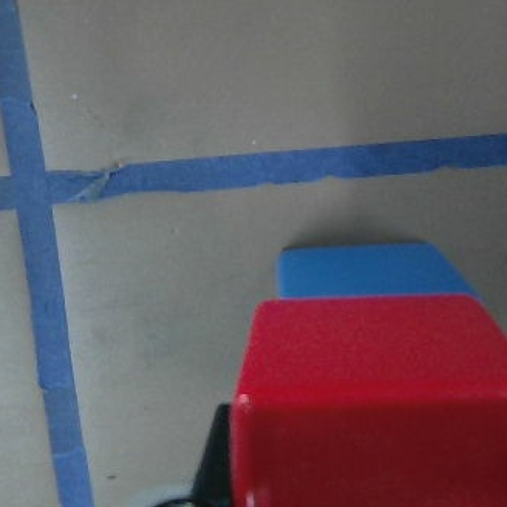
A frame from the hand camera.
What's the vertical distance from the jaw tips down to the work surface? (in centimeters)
6.3
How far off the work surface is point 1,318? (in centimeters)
0.0
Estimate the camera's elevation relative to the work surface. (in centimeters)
20.7
